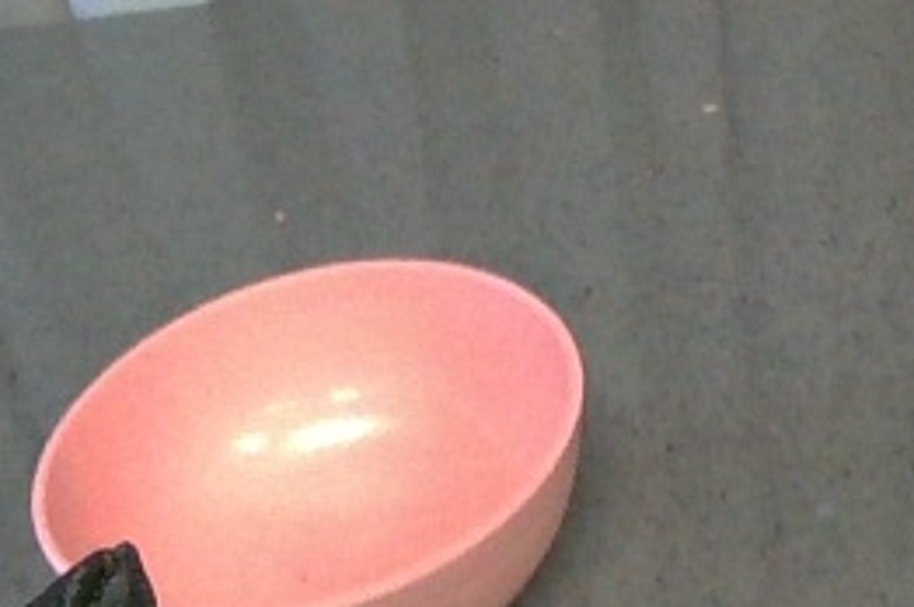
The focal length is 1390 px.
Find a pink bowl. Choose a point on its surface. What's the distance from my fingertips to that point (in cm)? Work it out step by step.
Where the fingertips would meet: pixel (669, 576), depth: about 10.0 cm
Pink bowl: pixel (329, 455), depth: about 39.8 cm
Ahead = object depth - fingertip depth = 39.8 - 10.0 = 29.8 cm
Right of the fingertips: about -7.4 cm
Down from the fingertips: about 3.2 cm
Total distance = sqrt(ahead^2 + right^2 + down^2) = sqrt(29.8^2 + (-7.4)^2 + 3.2^2) = 30.9 cm
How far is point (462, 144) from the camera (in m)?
0.570
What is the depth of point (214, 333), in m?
0.390
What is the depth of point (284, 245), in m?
0.523
